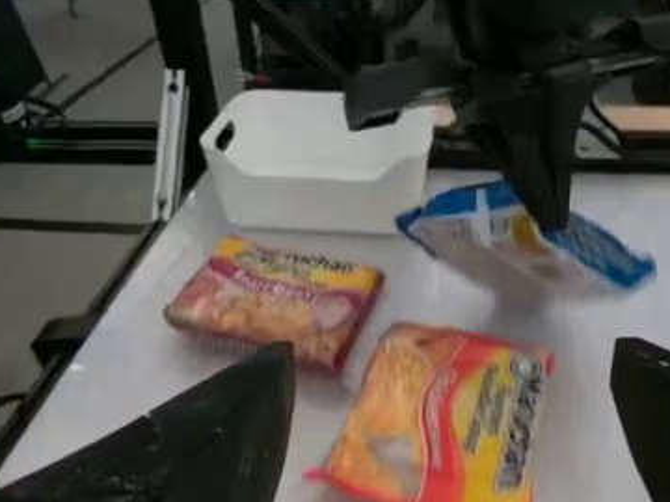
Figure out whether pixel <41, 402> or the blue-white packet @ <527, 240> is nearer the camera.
the blue-white packet @ <527, 240>
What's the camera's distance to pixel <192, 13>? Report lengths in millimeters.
581 mm
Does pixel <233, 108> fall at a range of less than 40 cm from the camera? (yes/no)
no
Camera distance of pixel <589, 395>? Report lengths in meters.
0.371 m
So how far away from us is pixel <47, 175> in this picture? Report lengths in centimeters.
254.6 cm
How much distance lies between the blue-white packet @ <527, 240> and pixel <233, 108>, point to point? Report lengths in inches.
13.6 in
